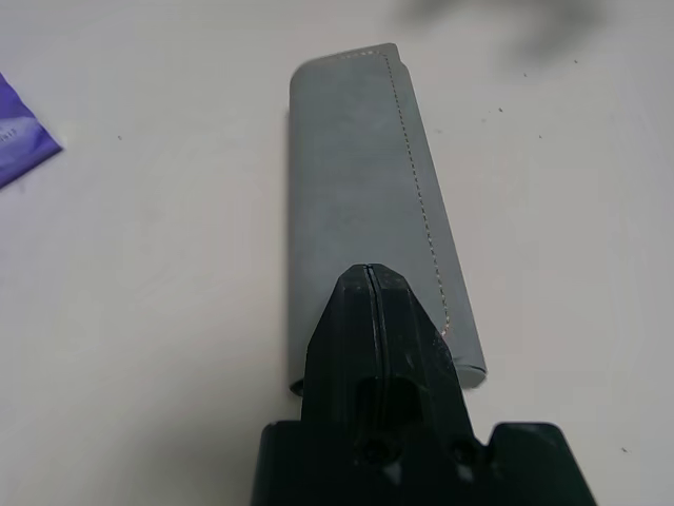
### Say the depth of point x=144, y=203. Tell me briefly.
The depth of point x=144, y=203 is 19.4 cm.

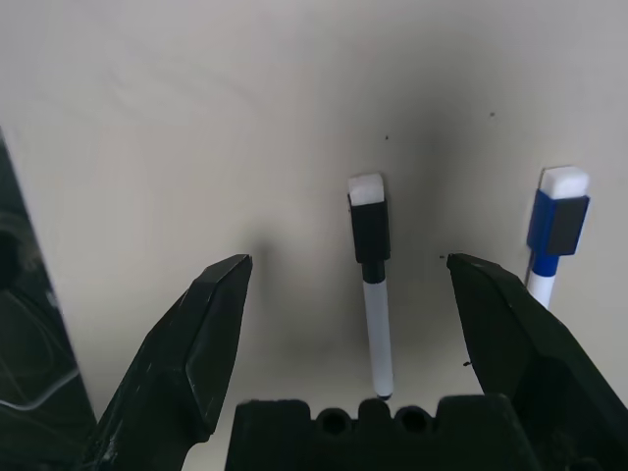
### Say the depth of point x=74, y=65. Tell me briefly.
The depth of point x=74, y=65 is 11.2 cm.

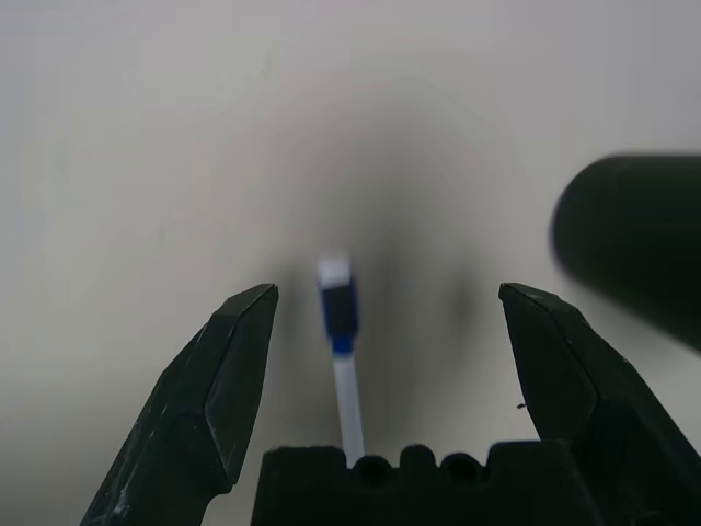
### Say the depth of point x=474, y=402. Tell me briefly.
The depth of point x=474, y=402 is 19.7 cm.

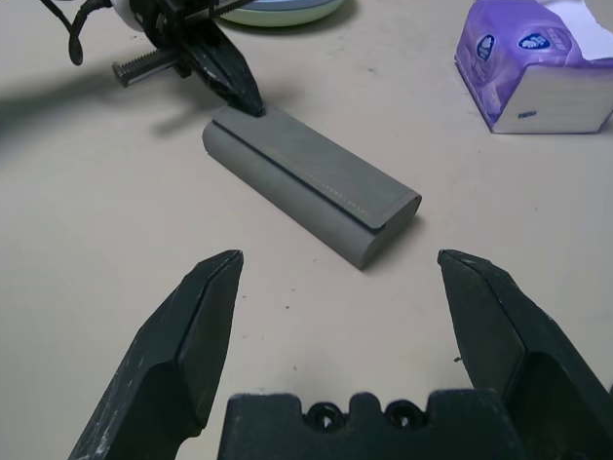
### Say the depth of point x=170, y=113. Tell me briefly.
The depth of point x=170, y=113 is 31.5 cm.

